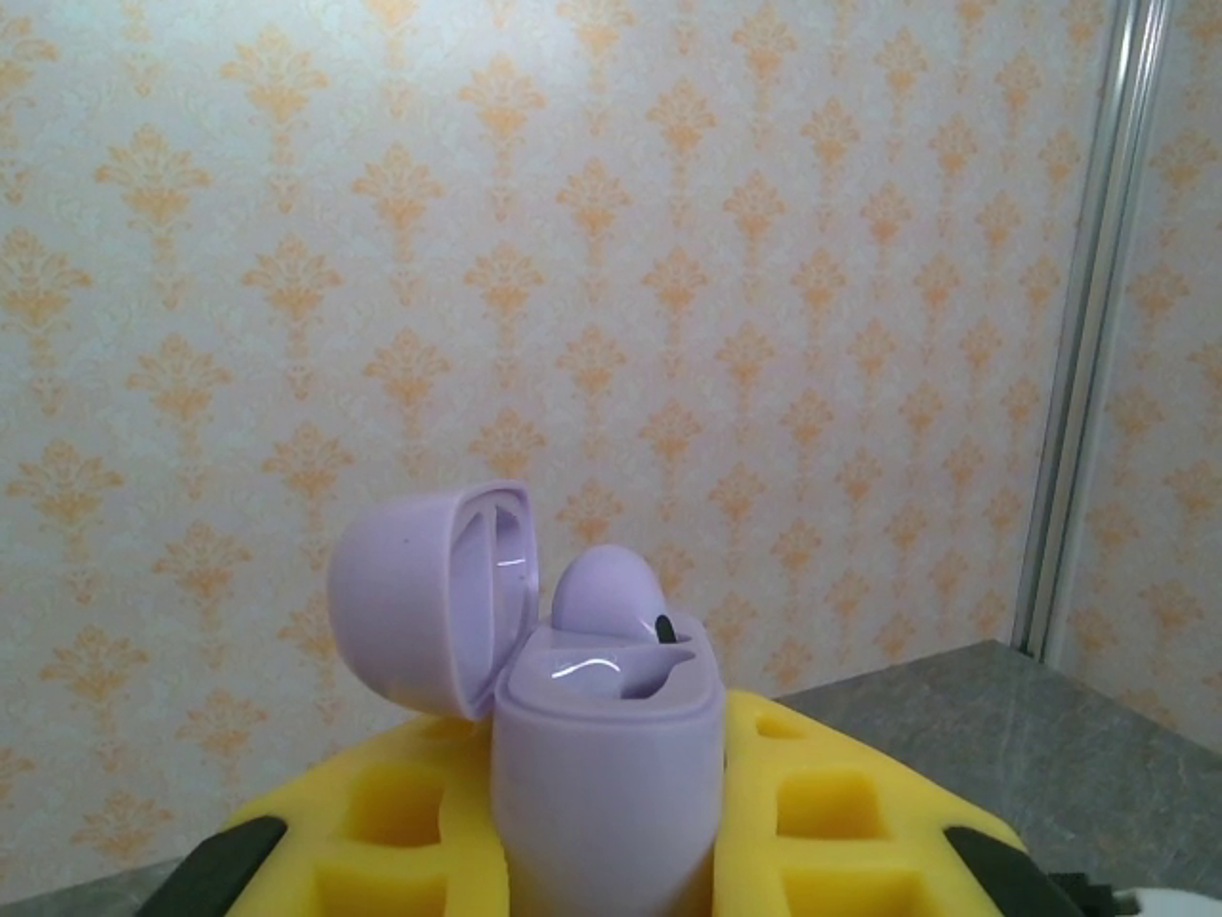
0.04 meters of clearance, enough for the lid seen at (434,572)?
Yes
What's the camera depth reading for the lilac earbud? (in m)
0.085 meters
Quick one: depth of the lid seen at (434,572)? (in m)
0.062 meters
